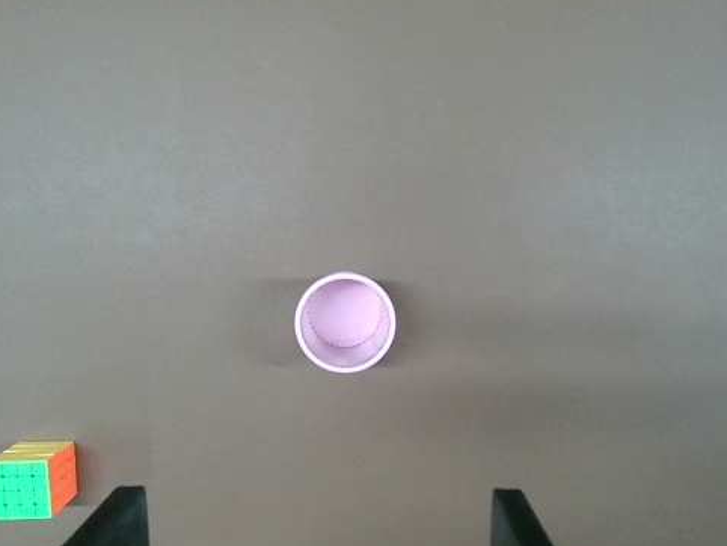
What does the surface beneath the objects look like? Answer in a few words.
Plain, grey-brown surface
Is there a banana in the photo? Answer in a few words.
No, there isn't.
Is the surface at [141, 211] more distant from the camera than 800 mm? Write 1 for yes and 0 for no.
0
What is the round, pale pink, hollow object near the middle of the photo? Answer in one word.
Cup
depth from camera for the surface at [711, 521]
Answer in mm. Just the number.
645
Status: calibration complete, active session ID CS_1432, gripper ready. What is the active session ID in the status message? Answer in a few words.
CS_1432
Using depth, how far is the surface at [9, 130] from the surface at [472, 128]? Answer in mm. Just the number.
473
